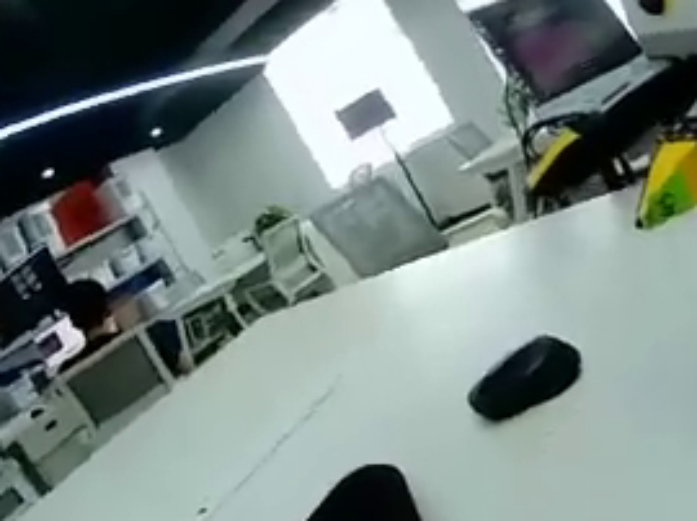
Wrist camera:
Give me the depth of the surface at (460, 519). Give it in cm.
about 31.4 cm
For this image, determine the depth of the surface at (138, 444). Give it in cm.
about 86.5 cm
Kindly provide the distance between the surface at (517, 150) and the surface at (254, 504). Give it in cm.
about 217.5 cm
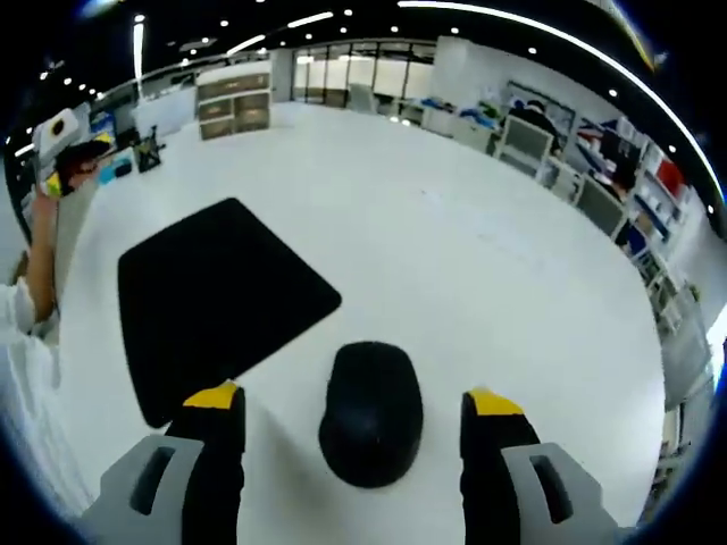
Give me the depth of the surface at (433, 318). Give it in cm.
about 20.4 cm
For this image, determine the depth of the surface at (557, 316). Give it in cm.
about 22.0 cm
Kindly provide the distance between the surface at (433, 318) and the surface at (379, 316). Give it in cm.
about 4.8 cm
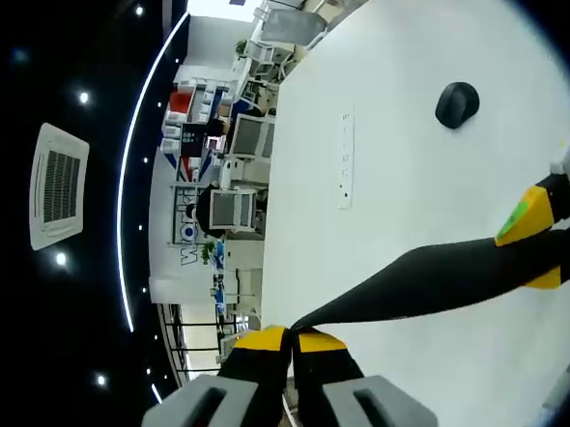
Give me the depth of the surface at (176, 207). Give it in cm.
about 434.9 cm
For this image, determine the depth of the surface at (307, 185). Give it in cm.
about 66.8 cm
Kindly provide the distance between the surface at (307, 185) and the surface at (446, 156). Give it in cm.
about 46.1 cm
